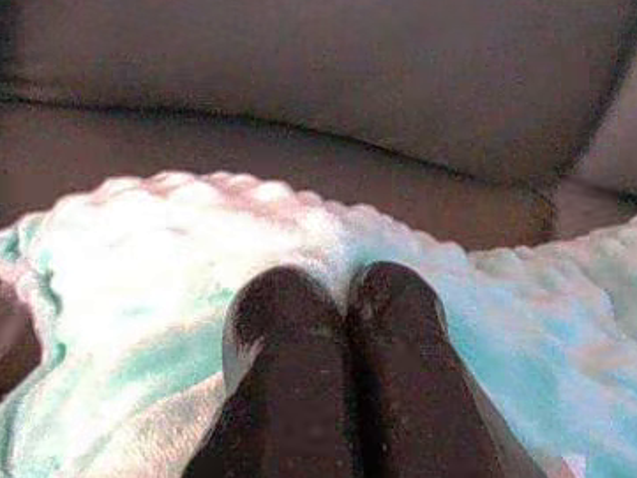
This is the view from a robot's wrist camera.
| closer: the point at [519, 457] or the point at [288, 193] | The point at [519, 457]. |
| camera proximity the point at [514, 337] vs the point at [415, 425] | The point at [415, 425]. |
| depth to the point at [390, 106] | 61.6 centimetres. |
| front-most of the point at [108, 4], the point at [131, 424] | The point at [131, 424]. |
| Distance (the point at [390, 106], the point at [288, 193]) | 48.7 centimetres. |
| d(the point at [131, 424], the point at [519, 457]) | 6.1 centimetres. |
| line length the point at [514, 337] to the point at [415, 425] | 6.4 centimetres. |
